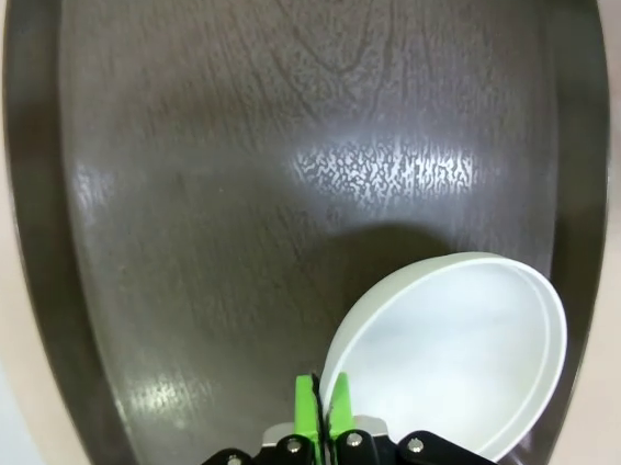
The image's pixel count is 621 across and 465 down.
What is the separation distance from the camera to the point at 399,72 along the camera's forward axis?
0.501 feet

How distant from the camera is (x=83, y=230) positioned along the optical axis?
150 mm

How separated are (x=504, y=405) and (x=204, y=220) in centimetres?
15.6

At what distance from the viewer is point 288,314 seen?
171 mm

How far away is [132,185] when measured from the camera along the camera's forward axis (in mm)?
150

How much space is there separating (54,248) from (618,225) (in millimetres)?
335

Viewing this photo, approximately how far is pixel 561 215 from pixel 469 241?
5.6 cm

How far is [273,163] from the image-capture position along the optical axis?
0.155m

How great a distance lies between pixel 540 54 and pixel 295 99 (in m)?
0.118

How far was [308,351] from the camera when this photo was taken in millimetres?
176

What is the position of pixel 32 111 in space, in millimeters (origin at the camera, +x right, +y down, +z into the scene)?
(-113, -51, 129)

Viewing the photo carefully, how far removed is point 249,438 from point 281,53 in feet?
0.595

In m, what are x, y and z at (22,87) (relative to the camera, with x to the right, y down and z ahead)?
(-0.116, -0.060, 0.124)

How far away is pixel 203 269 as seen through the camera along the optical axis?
0.161 m

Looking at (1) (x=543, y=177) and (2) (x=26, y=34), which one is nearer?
(2) (x=26, y=34)

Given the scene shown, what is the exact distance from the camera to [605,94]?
0.517 ft

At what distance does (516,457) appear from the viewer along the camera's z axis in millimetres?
205

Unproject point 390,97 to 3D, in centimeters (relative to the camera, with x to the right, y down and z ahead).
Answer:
(3.3, -5.6, 15.5)

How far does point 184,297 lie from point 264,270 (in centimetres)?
3.7

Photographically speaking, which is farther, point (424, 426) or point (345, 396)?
point (424, 426)
